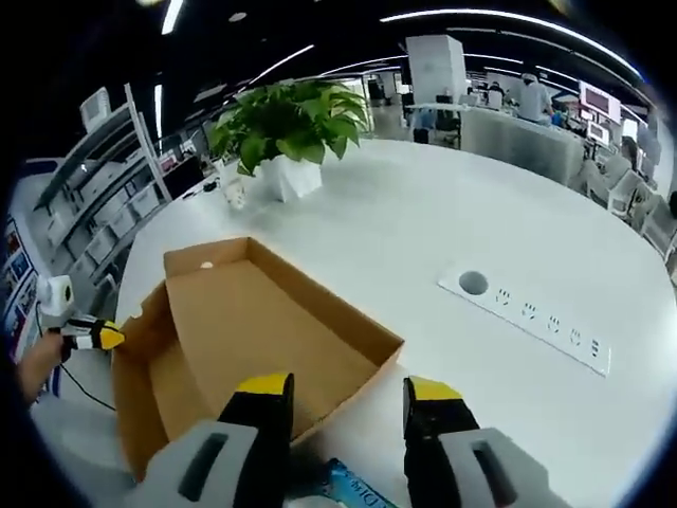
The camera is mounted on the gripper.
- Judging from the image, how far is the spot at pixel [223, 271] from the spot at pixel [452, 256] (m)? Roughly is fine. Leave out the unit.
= 0.34
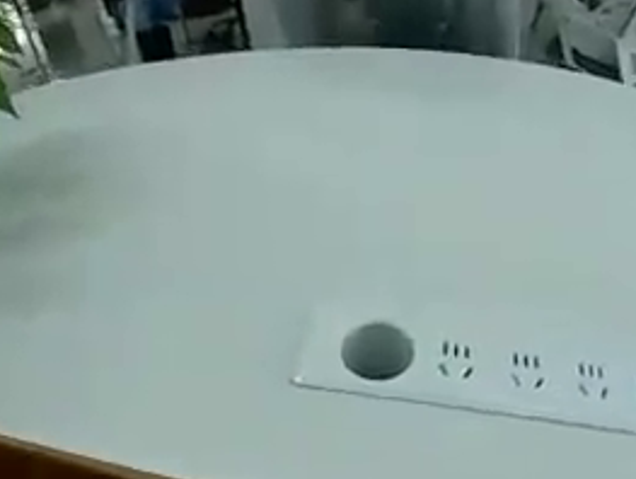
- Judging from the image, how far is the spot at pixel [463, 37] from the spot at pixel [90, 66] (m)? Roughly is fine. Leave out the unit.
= 4.32
